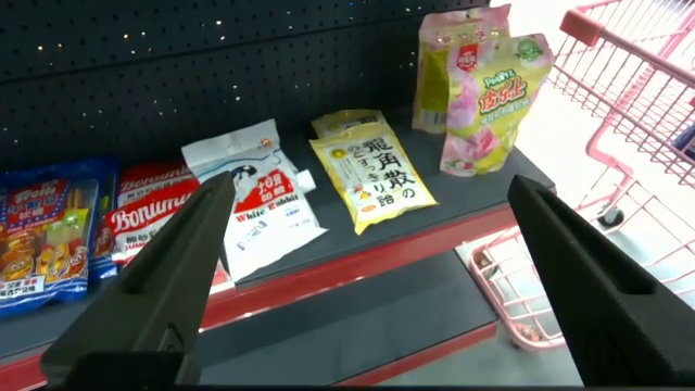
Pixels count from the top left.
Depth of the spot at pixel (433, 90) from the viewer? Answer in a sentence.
The picture puts the spot at pixel (433, 90) at a depth of 58.2 cm.
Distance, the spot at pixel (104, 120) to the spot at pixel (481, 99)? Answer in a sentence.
The vector from the spot at pixel (104, 120) to the spot at pixel (481, 99) has a length of 54.6 cm.
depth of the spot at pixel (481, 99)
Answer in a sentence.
Seen from the camera, the spot at pixel (481, 99) lies at a depth of 49.5 cm.
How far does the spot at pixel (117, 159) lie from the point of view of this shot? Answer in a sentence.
The spot at pixel (117, 159) has a depth from the camera of 56.6 cm.
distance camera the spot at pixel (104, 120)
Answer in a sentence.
The distance between the lens and the spot at pixel (104, 120) is 52.0 cm.
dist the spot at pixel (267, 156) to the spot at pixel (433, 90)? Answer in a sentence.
A string stretched from the spot at pixel (267, 156) to the spot at pixel (433, 90) would measure 28.9 cm.
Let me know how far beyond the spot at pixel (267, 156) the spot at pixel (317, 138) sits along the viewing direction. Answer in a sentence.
The extra depth of the spot at pixel (317, 138) over the spot at pixel (267, 156) is 10.0 cm.
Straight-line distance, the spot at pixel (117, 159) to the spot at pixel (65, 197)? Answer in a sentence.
The real-world distance between the spot at pixel (117, 159) and the spot at pixel (65, 197) is approximately 9.8 cm.
